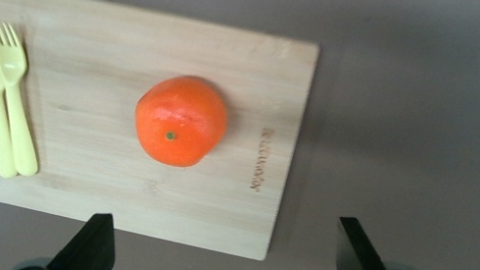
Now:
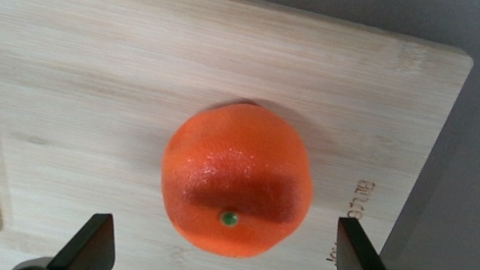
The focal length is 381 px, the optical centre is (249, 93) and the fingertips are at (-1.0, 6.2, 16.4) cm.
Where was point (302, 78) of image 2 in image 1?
[219, 61]
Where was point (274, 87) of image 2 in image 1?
[203, 68]
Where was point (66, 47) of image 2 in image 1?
[82, 48]
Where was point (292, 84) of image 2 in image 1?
[214, 66]
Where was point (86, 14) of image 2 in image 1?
[94, 28]
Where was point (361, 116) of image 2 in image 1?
[257, 85]
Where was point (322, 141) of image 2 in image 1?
[236, 102]
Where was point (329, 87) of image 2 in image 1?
[236, 67]
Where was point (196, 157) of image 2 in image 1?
[152, 102]
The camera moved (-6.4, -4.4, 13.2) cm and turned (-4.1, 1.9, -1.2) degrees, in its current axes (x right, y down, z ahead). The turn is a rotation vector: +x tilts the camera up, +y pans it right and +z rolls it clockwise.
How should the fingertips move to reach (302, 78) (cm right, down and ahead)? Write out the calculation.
Same point in image 1: (219, 61)
Lens distortion: small
Corrected for the turn = (219, 61) rotated by (4.1, -1.9, 1.2) degrees = (207, 32)
Disparity in x = 207 - 302 = -95 px
Pixels from centre = 207 - 249 = -42 px
Depth = (focal length × move right - pixels from centre × move ahead) / disparity = (381 × (-6.4) - (-42) × 13.2) / (-95) = (-2438.4 - (-554.4)) / (-95) = -1884 / (-95) = 19.8 cm
Right of the camera = (x - centre x) × depth / focal length = (302 - 249) × 19.8 / 381 = 2.8 cm
Down from the camera = (y - centre y) × depth / focal length = (78 - 93) × 19.8 / 381 = -0.8 cm
From the fingertips = (right, down, depth) - fingertips = (2.8, -0.8, 19.8) - (-1.0, 6.2, 16.4) = (3.8, -7.0, 3.4) cm
Would closing now pinch that exact spot? no
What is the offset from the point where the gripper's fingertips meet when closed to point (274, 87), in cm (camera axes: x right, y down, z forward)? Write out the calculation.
Same point in image 1: (203, 68)
Lens distortion: small
Corrected for the turn = (203, 68) rotated by (4.1, -1.9, 1.2) degrees = (191, 39)
Disparity in x = 191 - 274 = -83 px
Pixels from centre = 191 - 249 = -58 px
Depth = (focal length × move right - pixels from centre × move ahead) / disparity = (381 × (-6.4) - (-58) × 13.2) / (-83) = (-2438.4 - (-765.6)) / (-83) = -1672.8 / (-83) = 20.2 cm
Right of the camera = (x - centre x) × depth / focal length = (274 - 249) × 20.2 / 381 = 1.3 cm
Down from the camera = (y - centre y) × depth / focal length = (87 - 93) × 20.2 / 381 = -0.3 cm
From the fingertips = (right, down, depth) - fingertips = (1.3, -0.3, 20.2) - (-1.0, 6.2, 16.4) = (2.3, -6.5, 3.8) cm
Would closing now pinch that exact spot? no
